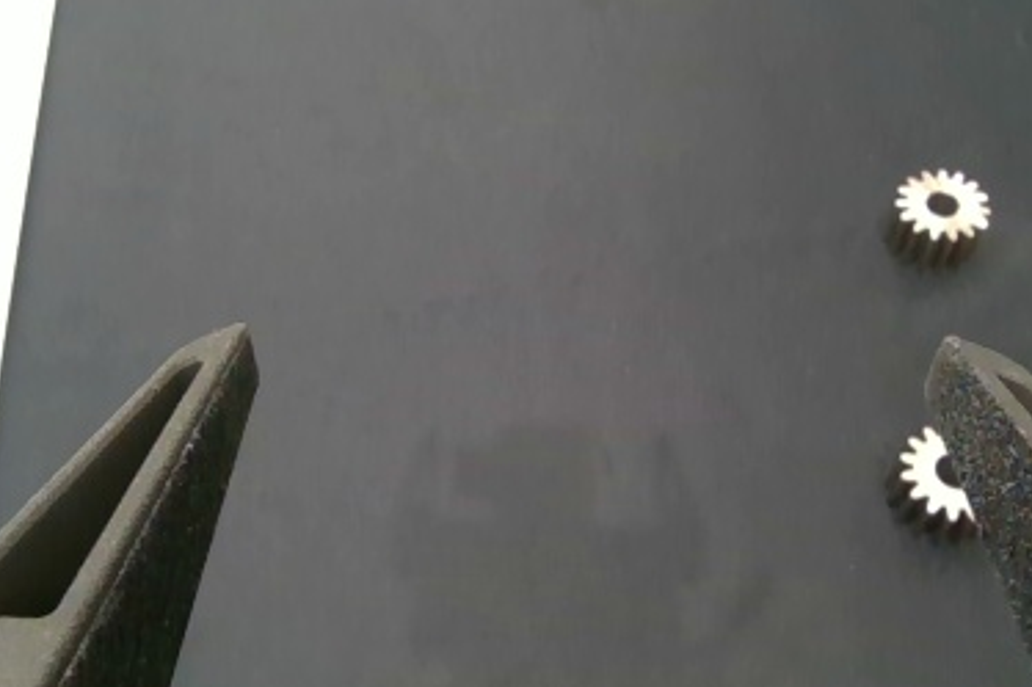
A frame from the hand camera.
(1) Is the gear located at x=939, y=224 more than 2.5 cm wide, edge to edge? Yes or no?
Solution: yes
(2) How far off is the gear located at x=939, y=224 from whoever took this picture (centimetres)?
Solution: 41.1
